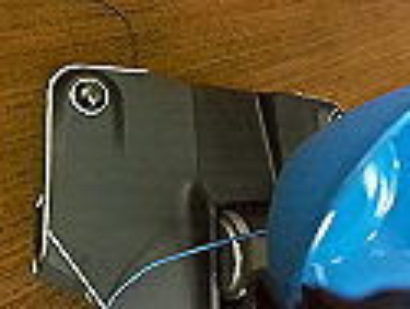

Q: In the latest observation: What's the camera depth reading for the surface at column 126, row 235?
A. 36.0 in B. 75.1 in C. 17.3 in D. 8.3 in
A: C. 17.3 in
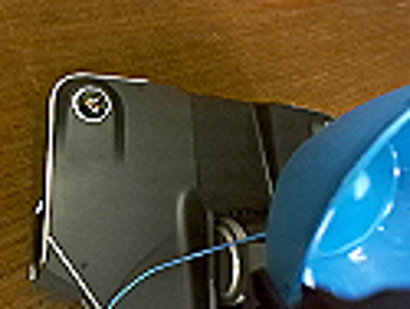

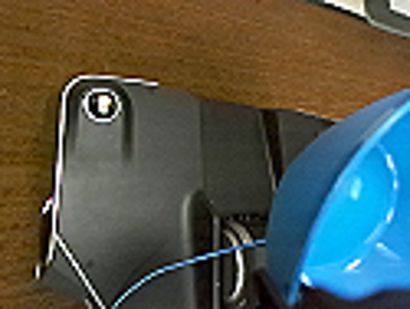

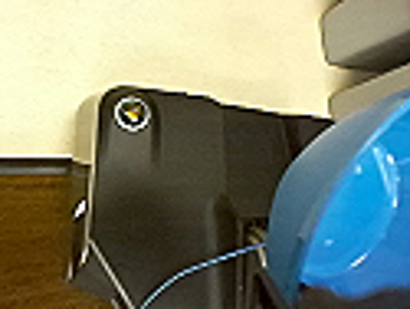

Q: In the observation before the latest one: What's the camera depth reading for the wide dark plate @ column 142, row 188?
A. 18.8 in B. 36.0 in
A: A. 18.8 in
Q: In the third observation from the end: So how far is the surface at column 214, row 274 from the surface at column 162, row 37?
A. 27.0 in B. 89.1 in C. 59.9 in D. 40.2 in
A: A. 27.0 in
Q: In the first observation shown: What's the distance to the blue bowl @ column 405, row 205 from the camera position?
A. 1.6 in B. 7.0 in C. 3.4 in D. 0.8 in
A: B. 7.0 in
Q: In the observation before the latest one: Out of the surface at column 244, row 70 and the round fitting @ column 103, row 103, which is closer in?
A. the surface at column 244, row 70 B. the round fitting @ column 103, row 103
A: B. the round fitting @ column 103, row 103
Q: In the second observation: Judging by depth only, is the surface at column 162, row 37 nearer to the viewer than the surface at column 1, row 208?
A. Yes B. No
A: B. No
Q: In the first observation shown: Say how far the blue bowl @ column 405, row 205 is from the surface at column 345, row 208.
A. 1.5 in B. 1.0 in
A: A. 1.5 in
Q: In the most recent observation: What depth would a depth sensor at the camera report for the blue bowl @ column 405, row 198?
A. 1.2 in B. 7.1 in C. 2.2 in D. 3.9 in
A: B. 7.1 in
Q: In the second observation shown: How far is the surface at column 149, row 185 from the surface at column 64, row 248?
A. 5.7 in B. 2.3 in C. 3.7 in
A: A. 5.7 in
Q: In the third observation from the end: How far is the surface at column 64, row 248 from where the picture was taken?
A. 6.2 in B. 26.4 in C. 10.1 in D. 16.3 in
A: D. 16.3 in
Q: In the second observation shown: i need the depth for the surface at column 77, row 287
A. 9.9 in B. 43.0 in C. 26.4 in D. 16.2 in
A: D. 16.2 in
